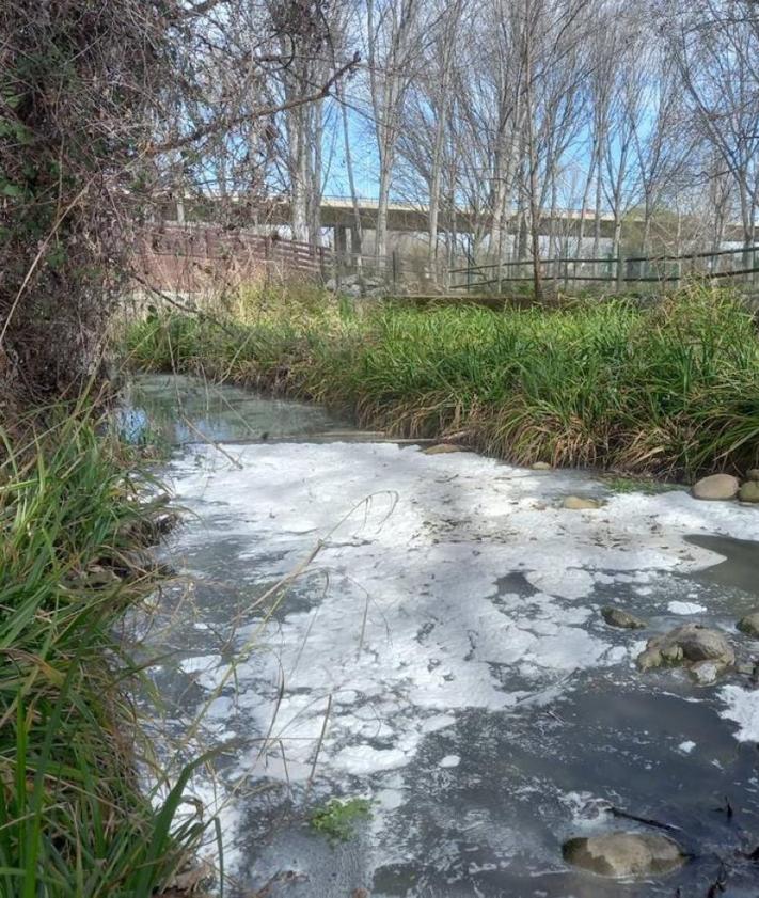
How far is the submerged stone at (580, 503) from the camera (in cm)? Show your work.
Opposite edges: (562, 501), (602, 504)
Real span ≈ 21.6 cm
Span in the image = √((602 - 562)² + (504 - 501)²) = 40 px
Focal length ≈ 760 px
Depth = focal length × real span / span in the image = 760 × 21.6 / 40 = 410.4 cm
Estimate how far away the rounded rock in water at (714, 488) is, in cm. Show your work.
Opposite edges: (691, 487), (739, 487)
Real span ≈ 26.5 cm
Span in the image = 739 - 691 = 48 px
Depth = focal length × real span / span in the image = 760 × 26.5 / 48 = 419.6 cm
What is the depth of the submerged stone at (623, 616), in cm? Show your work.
Opposite edges: (601, 613), (645, 626)
Real span ≈ 16.2 cm
Span in the image = √((645 - 601)² + (626 - 613)²) = 46 px
Depth = focal length × real span / span in the image = 760 × 16.2 / 46 = 267.7 cm
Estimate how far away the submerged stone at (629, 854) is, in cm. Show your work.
Opposite edges: (562, 854), (683, 854)
Real span ≈ 25.7 cm
Span in the image = 683 - 562 = 121 px
Depth = focal length × real span / span in the image = 760 × 25.7 / 121 = 161.4 cm
